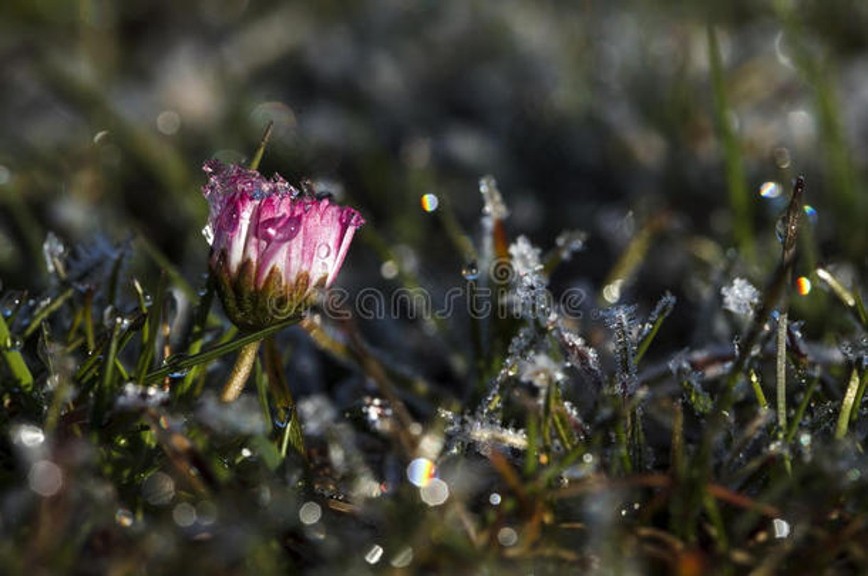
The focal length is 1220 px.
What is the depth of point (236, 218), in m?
0.094
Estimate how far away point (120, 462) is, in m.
0.092
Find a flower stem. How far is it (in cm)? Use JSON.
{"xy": [241, 371], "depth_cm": 9.9}
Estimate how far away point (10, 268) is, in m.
0.138
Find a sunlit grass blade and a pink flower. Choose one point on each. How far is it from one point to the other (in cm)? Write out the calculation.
Sunlit grass blade: pixel (214, 352), depth ≈ 9.6 cm
Pink flower: pixel (271, 243), depth ≈ 9.3 cm
Gap in the image plane ≈ 1.0 cm
Depth gap = 9.6 − 9.3 = 0.3 cm
Distance = √(gap in the image plane² + depth gap²) = √(1.0² + 0.3²) = 1.0 cm
